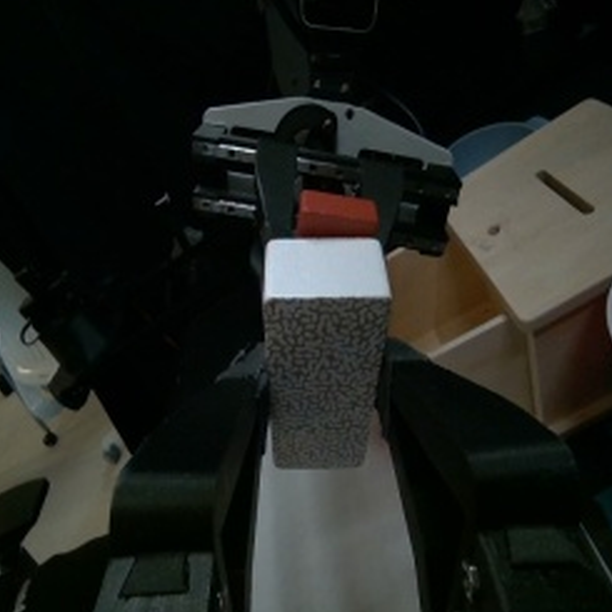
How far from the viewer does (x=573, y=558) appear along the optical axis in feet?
0.224

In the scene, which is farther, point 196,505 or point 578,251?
point 578,251

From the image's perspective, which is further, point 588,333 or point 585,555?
point 588,333

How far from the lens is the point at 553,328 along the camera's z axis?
265 millimetres

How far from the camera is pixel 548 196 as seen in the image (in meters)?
0.306

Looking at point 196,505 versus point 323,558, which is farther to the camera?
point 323,558

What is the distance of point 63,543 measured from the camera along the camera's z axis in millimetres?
1479

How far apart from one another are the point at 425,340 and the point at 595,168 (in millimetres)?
181

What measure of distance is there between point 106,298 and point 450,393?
0.745 m

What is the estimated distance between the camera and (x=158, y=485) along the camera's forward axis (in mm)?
71

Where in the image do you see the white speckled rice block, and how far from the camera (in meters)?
(325, 340), 0.118 meters

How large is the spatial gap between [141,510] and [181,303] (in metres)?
0.721

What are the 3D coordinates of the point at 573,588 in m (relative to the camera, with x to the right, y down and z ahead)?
(0.044, 0.035, 0.065)

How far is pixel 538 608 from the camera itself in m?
0.063

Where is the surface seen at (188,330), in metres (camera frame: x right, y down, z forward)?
(-0.203, 0.032, 0.673)

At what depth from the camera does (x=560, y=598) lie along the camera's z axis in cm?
6.4

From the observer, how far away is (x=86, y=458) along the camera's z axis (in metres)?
1.748

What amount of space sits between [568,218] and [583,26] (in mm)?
524
